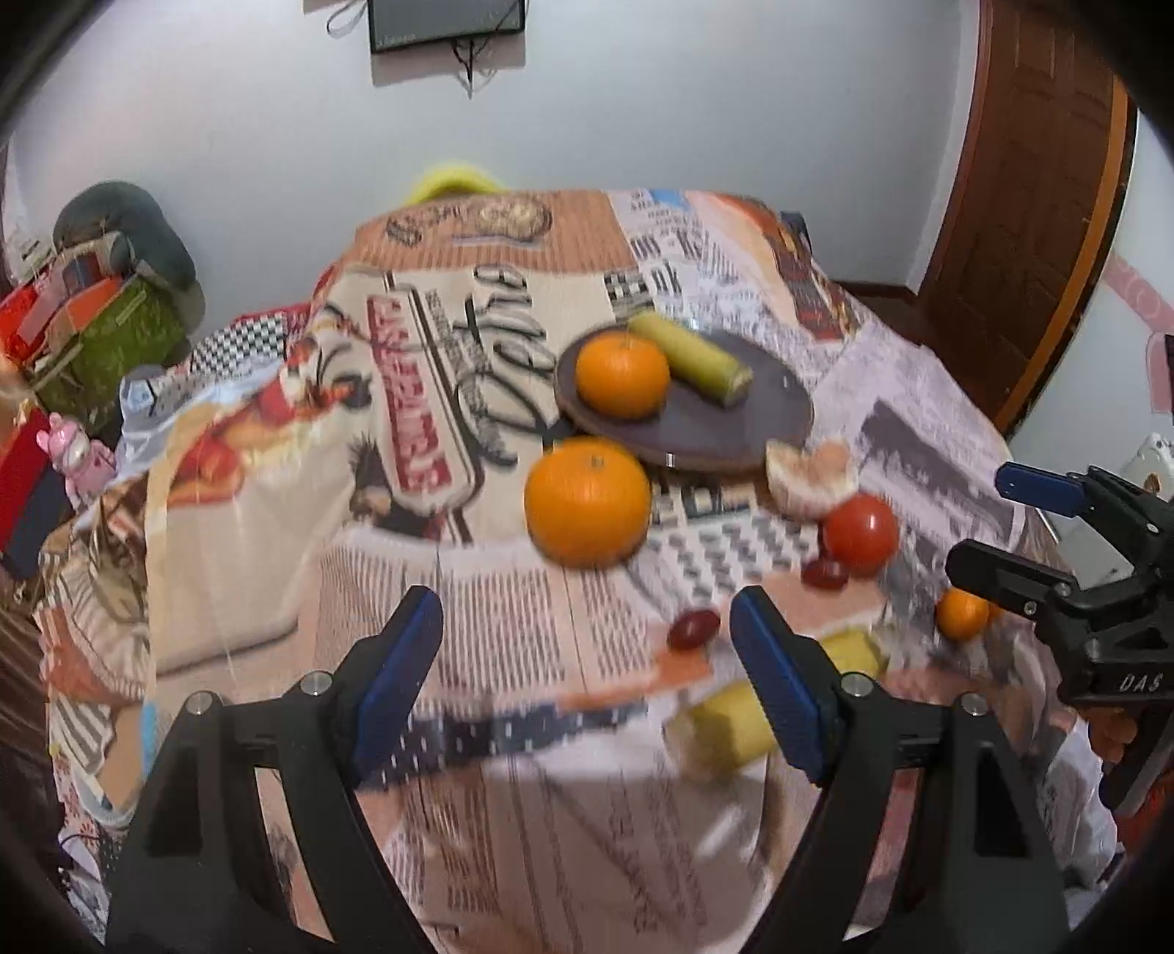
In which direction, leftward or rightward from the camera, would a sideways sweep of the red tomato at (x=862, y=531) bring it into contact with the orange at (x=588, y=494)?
Leftward
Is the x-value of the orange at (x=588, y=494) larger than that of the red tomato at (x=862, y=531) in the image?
No
